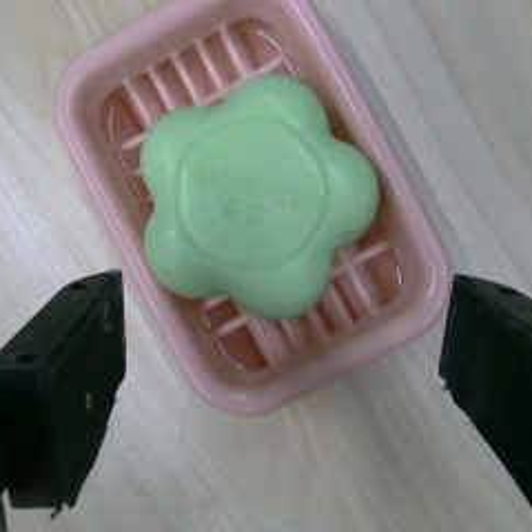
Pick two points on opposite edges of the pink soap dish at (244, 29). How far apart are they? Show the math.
Real size ≈ 8.4 cm
Edges: (123, 255), (380, 126)
Apparent size = sqrt((380 - 123)^2 + (255 - 126)^2) = 288 px
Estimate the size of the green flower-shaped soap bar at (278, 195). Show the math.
Real size ≈ 6.2 cm
Edges: (145, 248), (366, 161)
Apparent size = sqrt((366 - 145)^2 + (248 - 161)^2) = 238 px
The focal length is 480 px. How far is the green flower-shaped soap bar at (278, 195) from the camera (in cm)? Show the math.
Distance = focal length * real size / apparent size = 480 * 6.2 / 238 = 12.5 cm
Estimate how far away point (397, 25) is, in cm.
16.8
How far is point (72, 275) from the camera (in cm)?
17.9
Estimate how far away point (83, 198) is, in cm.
17.8
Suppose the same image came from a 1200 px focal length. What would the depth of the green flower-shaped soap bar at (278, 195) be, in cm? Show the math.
Distance = focal length * real size / apparent size = 1200 * 6.2 / 238 = 31.3 cm
